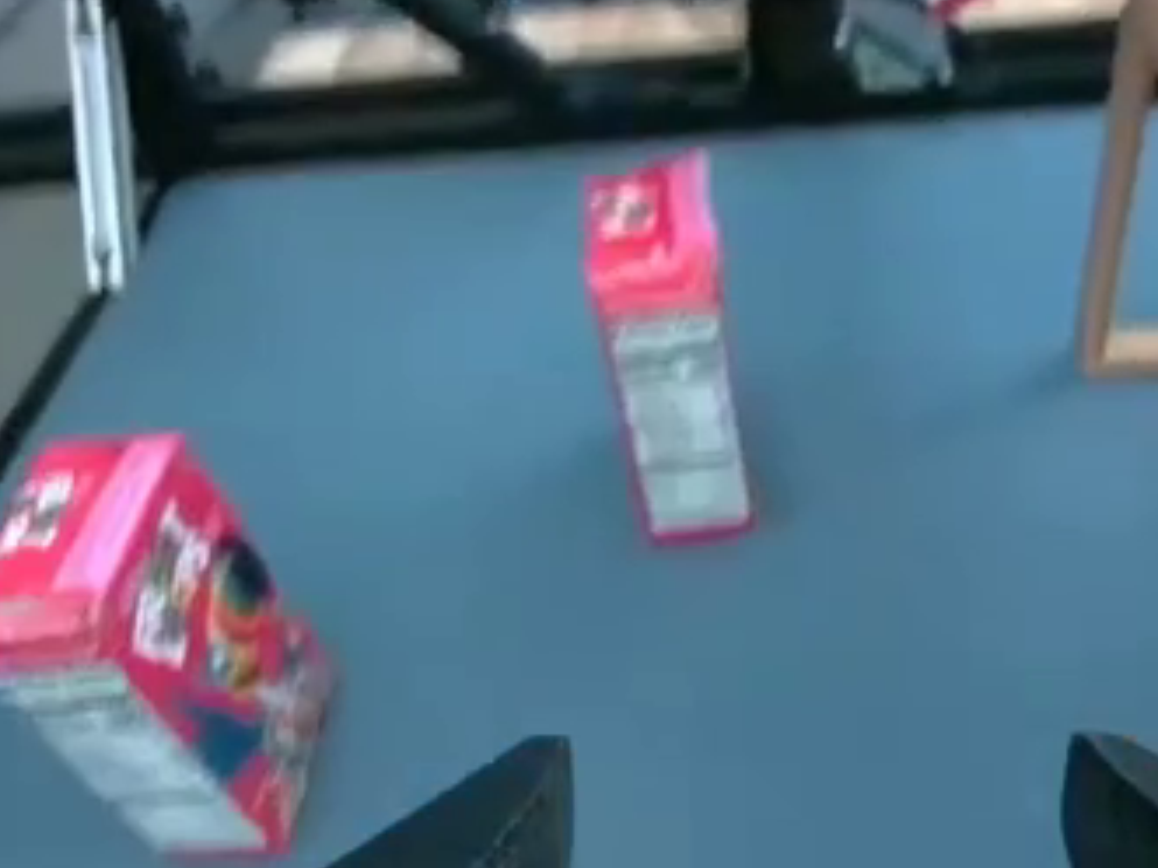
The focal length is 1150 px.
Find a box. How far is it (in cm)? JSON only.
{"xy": [127, 628], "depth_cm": 29.2}
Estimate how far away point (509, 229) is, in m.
0.597
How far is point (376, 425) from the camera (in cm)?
50.4
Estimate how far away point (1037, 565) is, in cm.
42.2
